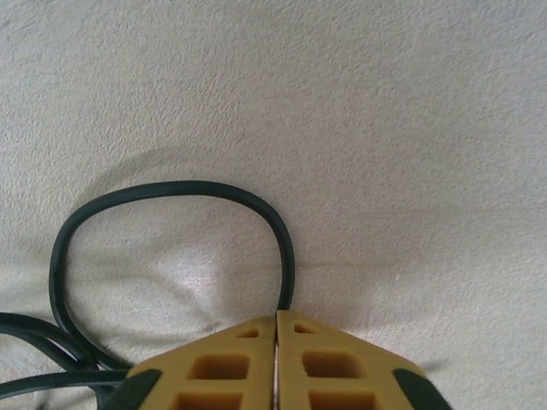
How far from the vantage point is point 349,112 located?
73mm

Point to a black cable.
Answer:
(170, 192)

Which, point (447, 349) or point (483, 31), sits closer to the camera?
point (483, 31)

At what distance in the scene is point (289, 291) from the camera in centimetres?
9.0

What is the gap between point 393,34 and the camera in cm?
6.6

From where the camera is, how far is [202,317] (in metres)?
0.098

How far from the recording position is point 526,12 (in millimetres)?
63

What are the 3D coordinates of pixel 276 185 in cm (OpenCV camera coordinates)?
(0.1, -0.4, 8.1)

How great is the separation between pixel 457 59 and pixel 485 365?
8.1 cm

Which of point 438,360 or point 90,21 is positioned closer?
point 90,21

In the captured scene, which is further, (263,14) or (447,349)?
(447,349)

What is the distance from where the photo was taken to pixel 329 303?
93 mm

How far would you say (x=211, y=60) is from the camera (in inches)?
2.78

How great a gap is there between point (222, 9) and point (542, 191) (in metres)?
0.077

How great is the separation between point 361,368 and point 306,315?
0.096 feet

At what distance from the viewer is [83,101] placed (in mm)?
76

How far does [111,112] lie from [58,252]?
0.040 metres

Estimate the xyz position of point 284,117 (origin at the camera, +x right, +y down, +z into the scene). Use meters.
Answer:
(0.002, -0.018, 0.074)
